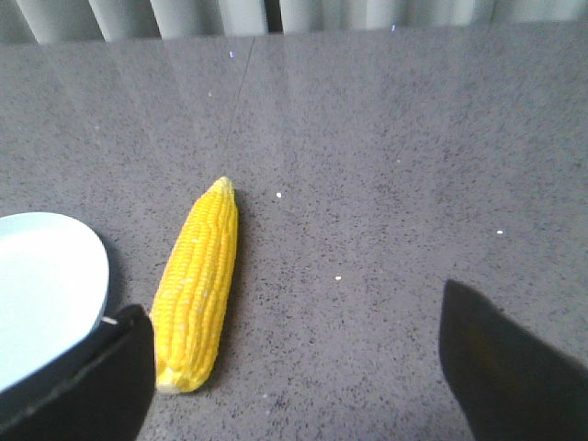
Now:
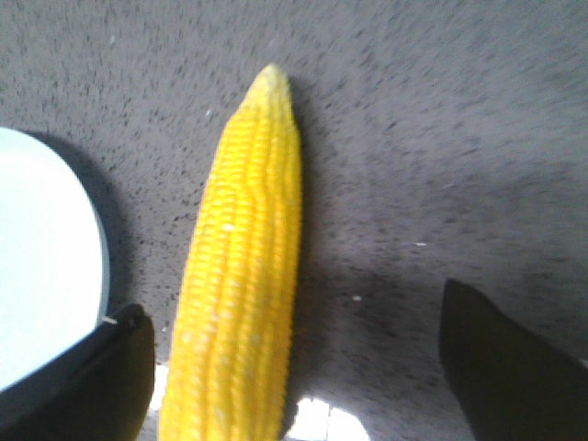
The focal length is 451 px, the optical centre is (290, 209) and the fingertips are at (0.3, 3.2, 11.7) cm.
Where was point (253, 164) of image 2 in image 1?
[210, 214]
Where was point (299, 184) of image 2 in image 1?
[236, 230]
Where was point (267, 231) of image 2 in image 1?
[216, 244]
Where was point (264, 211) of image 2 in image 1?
[215, 235]
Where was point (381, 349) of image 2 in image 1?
[282, 326]
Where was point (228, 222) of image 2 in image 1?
[194, 238]
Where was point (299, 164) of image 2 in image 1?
[236, 221]
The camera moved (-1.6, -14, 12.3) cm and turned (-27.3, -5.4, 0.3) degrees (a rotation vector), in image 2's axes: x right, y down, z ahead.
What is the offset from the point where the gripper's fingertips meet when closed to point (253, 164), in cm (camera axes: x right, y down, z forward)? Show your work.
In image 1: (210, 214)
Lens distortion: small
With the camera's turn undone = (210, 214) rotated by (27.3, 5.4, -0.3) degrees = (247, -16)
Shift in y = -16 − 164 = -180 px
Pixels from centre = -16 − 209 = -225 px
Depth = (focal length × move down − pixels from centre × move ahead) / shift = (451 × (-14) − (-225) × 12.3) / (-180) = (-6314 − (-2767.5)) / (-180) = -3546.5 / (-180) = 19.7 cm
Right of the camera = (x − centre x) × depth / focal length = (253 − 290) × 19.7 / 451 = -1.6 cm
Down from the camera = (y − centre y) × depth / focal length = (164 − 209) × 19.7 / 451 = -2.0 cm
From the fingertips = (right, down, depth) − fingertips = (-1.6, -2.0, 19.7) − (0.3, 3.2, 11.7) = (-1.9, -5.2, 8.0) cm
Is that point where the fingertips would close? no
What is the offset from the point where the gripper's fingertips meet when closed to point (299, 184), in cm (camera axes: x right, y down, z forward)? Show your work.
In image 1: (236, 230)
Lens distortion: small
With the camera's turn undone = (236, 230) rotated by (27.3, 5.4, -0.3) degrees = (276, 3)
Shift in y = 3 − 184 = -181 px
Pixels from centre = 3 − 209 = -206 px
Depth = (focal length × move down − pixels from centre × move ahead) / shift = (451 × (-14) − (-206) × 12.3) / (-181) = (-6314 − (-2533.8)) / (-181) = -3780.2 / (-181) = 20.9 cm
Right of the camera = (x − centre x) × depth / focal length = (299 − 290) × 20.9 / 451 = 0.4 cm
Down from the camera = (y − centre y) × depth / focal length = (184 − 209) × 20.9 / 451 = -1.2 cm
From the fingertips = (right, down, depth) − fingertips = (0.4, -1.2, 20.9) − (0.3, 3.2, 11.7) = (0.1, -4.4, 9.2) cm
Is that point where the fingertips would close? no
